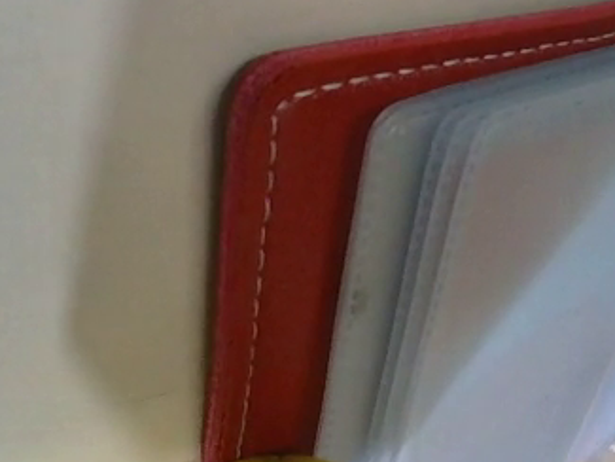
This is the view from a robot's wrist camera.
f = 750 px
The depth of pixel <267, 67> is 6.3 cm.
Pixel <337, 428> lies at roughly 9.1 cm from the camera.
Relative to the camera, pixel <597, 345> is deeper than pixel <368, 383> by 4.2 cm.
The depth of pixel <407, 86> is 7.3 cm.
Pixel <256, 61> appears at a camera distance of 6.4 cm.
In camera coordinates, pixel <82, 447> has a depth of 7.4 cm.
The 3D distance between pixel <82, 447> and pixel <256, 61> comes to 4.2 cm.
